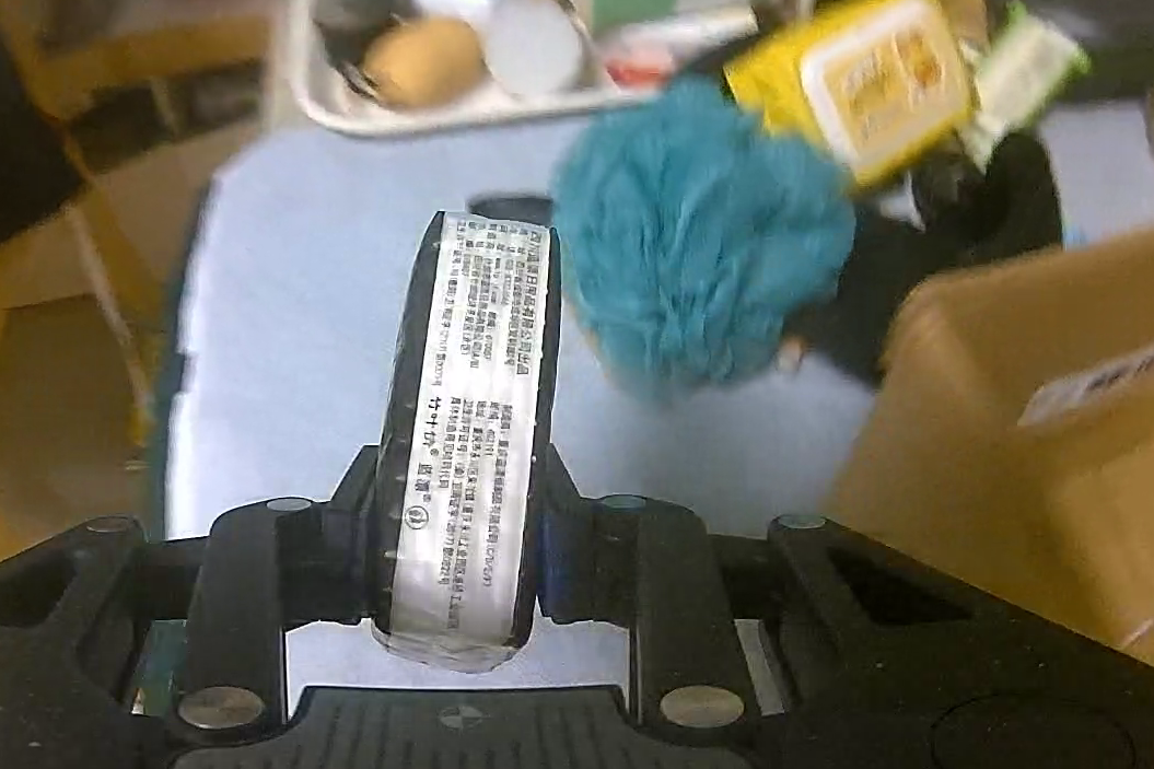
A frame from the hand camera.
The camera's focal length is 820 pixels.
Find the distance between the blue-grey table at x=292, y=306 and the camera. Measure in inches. 14.9 inches
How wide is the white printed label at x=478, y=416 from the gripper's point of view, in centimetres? 1.8 centimetres
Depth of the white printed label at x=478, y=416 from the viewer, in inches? 4.7 inches
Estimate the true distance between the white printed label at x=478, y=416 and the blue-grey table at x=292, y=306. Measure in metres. 0.273 metres
